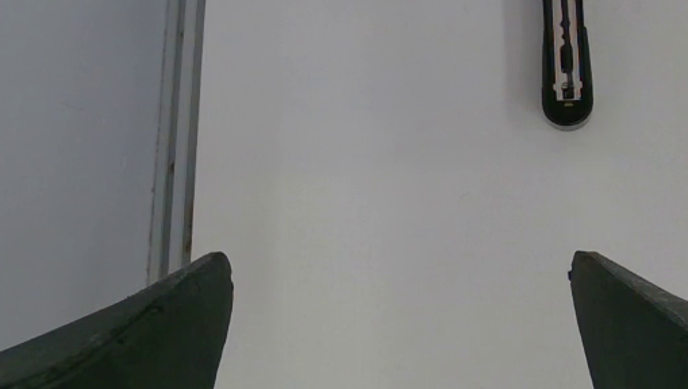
pixel 396,70 depth estimate = 0.376 m
pixel 533,338 depth estimate = 0.311 m
pixel 145,216 depth estimate = 0.456 m
pixel 356,318 depth estimate = 0.351 m
pixel 284,301 depth estimate = 0.370 m
pixel 116,138 depth estimate = 0.440 m
